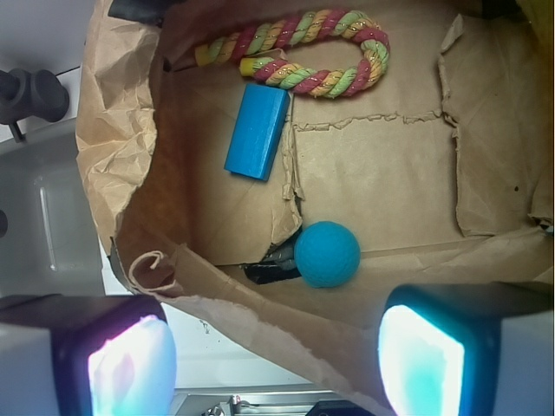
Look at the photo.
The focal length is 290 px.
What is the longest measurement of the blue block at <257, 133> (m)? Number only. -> 0.061
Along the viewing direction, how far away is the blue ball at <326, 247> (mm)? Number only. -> 171
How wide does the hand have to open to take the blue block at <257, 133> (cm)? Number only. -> 3.1
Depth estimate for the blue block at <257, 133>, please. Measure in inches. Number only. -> 7.6
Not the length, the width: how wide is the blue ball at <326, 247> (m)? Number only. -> 0.040
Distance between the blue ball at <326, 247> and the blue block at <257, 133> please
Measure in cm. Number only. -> 8.8
